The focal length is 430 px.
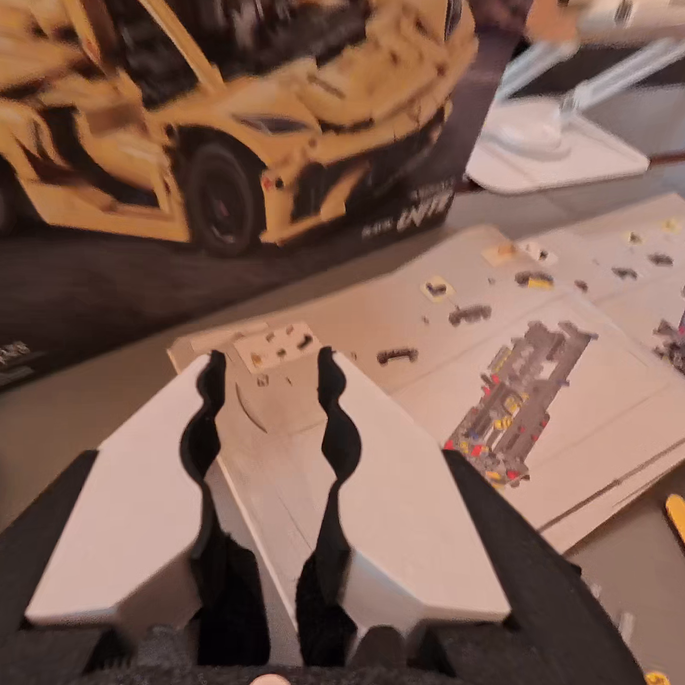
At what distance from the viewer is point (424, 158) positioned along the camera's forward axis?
1.088ft

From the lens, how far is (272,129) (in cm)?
23.4

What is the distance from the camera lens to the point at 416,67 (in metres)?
0.277

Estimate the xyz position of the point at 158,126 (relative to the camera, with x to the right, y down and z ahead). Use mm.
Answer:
(-82, -92, 193)

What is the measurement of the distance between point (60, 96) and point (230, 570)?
0.206 m

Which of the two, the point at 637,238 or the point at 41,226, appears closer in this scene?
the point at 41,226

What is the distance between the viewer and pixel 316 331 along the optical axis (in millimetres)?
292

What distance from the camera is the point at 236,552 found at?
185 millimetres

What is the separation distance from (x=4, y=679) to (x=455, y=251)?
33.0 cm

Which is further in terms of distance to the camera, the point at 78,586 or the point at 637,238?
the point at 637,238

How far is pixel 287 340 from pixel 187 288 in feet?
0.233

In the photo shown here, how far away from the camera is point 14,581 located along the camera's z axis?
5.5cm

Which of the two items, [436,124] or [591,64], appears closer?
[436,124]

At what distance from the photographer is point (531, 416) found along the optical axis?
0.260 metres

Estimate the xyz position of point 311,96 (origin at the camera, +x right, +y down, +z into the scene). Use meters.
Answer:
(-0.019, -0.121, 0.240)

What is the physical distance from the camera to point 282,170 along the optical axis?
25.4cm

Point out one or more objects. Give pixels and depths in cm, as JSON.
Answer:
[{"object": "box", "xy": [120, 128], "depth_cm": 18.3}]
